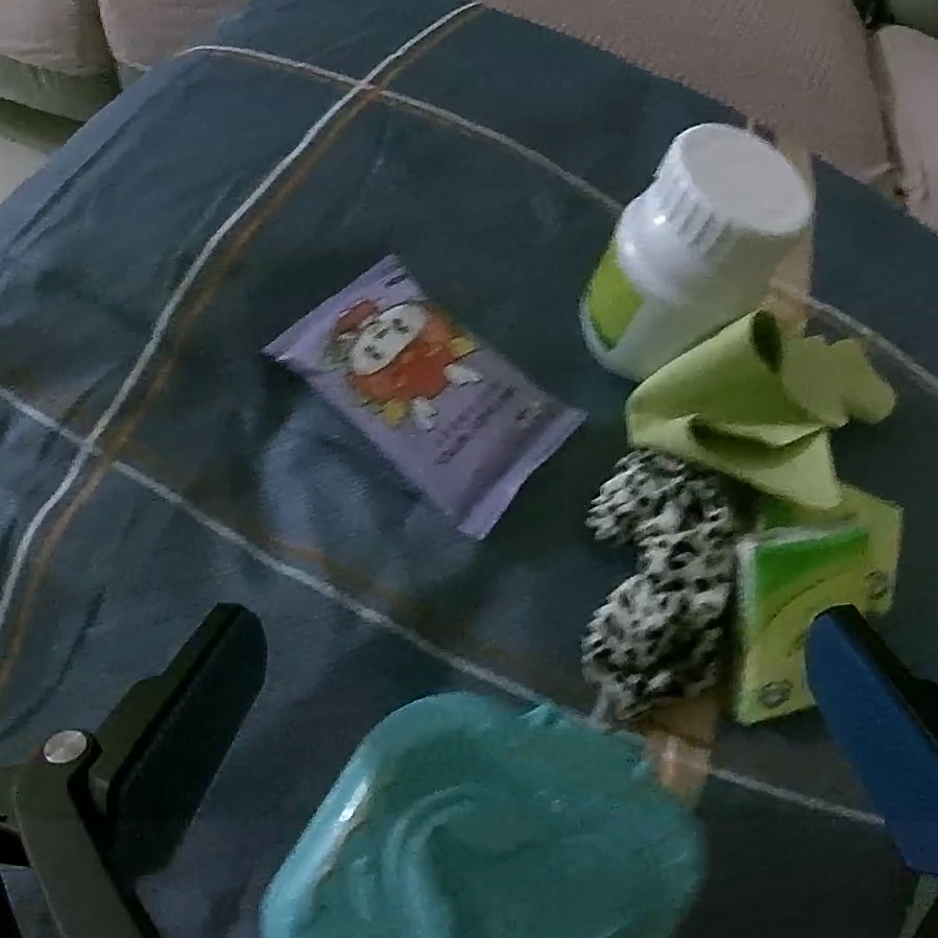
> So that the arms' paths don't cross, which object should the right-hand arm in the image handle, the green rag at column 751, row 404 or the purple wipes packet at column 443, row 409?
the green rag
> Which way in the image should the purple wipes packet at column 443, row 409 be dragged so it ends up nearer the white bottle at column 693, row 254, right or left?
right
> Counting pixel rows from the top of the image, which of the white bottle at column 693, row 254 or the purple wipes packet at column 443, row 409 has the higher row index?
the purple wipes packet
> If you cut the picture in two and binned the half without the spotted black-and-white cloth at column 652, row 645, which half, left or right, did you bin?
left
> Scanning the photo from top to bottom, which of the white bottle at column 693, row 254 or the purple wipes packet at column 443, row 409 would you reach first?
the white bottle
> Starting at the middle of the photo, does the path to the white bottle at column 693, row 254 head towards or away from the left border?
away from
